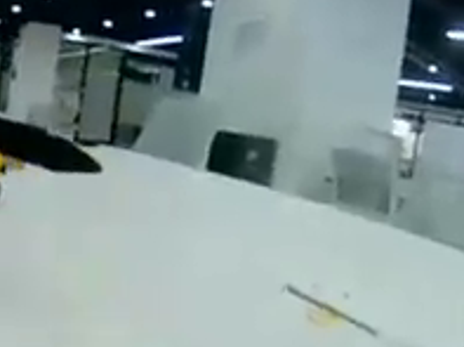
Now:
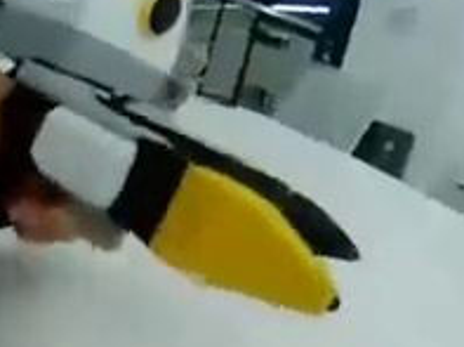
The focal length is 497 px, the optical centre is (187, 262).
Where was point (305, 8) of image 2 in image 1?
[164, 39]
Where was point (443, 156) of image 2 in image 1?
[308, 155]
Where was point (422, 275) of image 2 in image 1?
[207, 238]
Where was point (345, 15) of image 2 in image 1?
[197, 39]
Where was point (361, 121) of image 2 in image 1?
[210, 133]
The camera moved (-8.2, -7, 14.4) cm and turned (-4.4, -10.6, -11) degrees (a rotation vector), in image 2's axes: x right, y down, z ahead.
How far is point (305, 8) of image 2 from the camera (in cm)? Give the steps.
Match in image 1: (164, 39)
Lens distortion: too large to triangulate
Estimated depth: about 469.0 cm
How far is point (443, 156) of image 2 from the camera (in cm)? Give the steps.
Match in image 1: (308, 155)
Lens distortion: too large to triangulate
Estimated depth: about 260.9 cm
